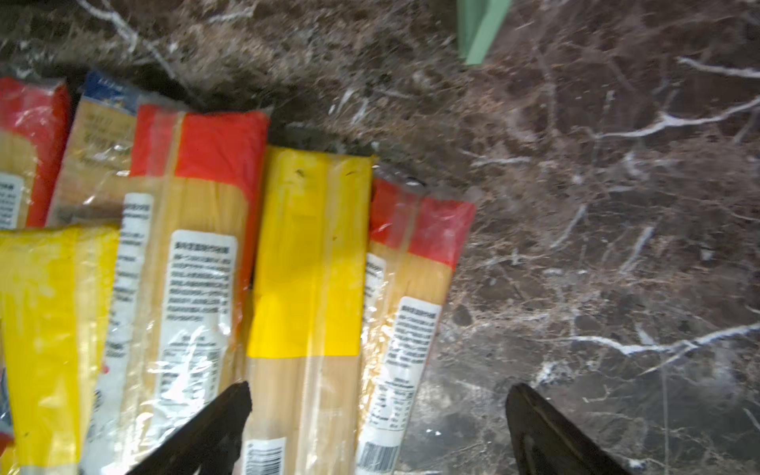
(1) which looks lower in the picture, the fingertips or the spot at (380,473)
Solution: The spot at (380,473).
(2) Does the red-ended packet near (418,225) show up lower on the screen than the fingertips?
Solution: No.
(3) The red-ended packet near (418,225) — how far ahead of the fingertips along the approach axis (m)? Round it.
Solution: 0.12 metres.
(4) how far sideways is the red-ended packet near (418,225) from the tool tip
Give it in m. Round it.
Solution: 0.03 metres to the right.
